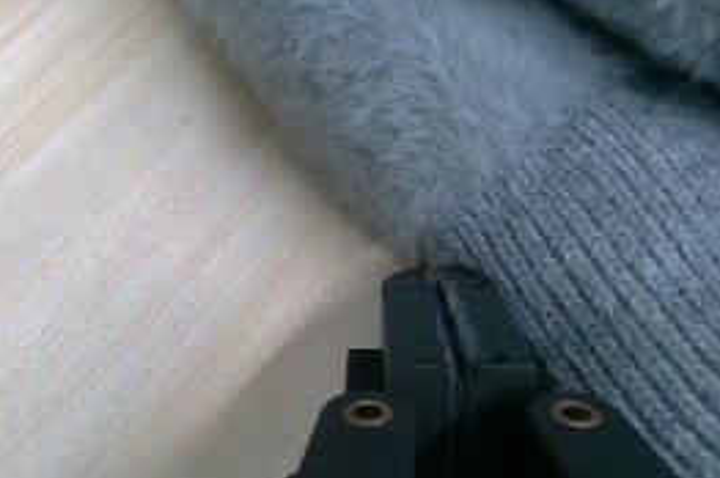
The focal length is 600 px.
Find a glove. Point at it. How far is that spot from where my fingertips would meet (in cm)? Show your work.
Where the fingertips would meet: at (433, 320), depth: about 11.4 cm
Glove: at (534, 160), depth: about 9.6 cm
Ahead = object depth - fingertip depth = 9.6 - 11.4 = -1.8 cm
Right of the fingertips: about 1.5 cm
Down from the fingertips: about -2.7 cm
Straight-line distance = sqrt(ahead^2 + right^2 + down^2) = sqrt((-1.8)^2 + 1.5^2 + (-2.7)^2) = 3.6 cm
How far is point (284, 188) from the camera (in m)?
0.122
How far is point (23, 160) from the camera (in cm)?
11.4
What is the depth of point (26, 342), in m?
0.105
